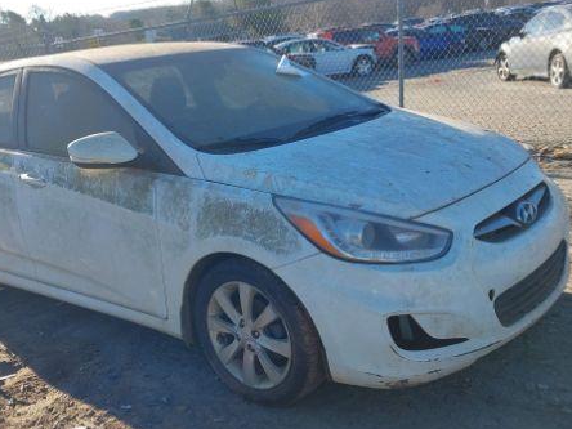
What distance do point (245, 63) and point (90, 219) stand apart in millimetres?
1444

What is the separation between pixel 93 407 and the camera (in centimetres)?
348

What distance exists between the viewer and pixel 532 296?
3123 mm

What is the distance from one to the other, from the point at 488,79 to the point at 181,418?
14421mm

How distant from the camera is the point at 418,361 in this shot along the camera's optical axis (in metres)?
2.80

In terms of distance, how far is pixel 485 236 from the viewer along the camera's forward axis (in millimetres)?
2931

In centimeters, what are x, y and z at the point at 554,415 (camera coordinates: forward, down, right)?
(300, 88, 118)

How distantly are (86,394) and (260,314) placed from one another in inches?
47.8

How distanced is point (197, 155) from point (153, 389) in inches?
50.9

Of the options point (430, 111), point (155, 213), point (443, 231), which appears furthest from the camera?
point (430, 111)

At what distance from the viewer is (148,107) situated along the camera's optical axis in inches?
140

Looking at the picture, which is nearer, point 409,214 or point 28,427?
point 409,214

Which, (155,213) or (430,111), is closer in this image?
(155,213)

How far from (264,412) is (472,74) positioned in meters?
16.1

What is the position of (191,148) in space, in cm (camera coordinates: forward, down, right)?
(334, -32, -47)

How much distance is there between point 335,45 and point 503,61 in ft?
18.7

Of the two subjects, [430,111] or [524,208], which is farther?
[430,111]

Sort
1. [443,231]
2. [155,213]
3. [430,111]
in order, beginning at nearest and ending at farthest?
[443,231]
[155,213]
[430,111]

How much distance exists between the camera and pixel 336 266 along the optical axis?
2.78m

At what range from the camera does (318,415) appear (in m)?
3.18

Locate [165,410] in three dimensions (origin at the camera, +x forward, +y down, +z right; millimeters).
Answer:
(3381, 995, -612)

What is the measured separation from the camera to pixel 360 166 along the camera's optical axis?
3136 millimetres

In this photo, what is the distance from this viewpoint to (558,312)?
3916 mm
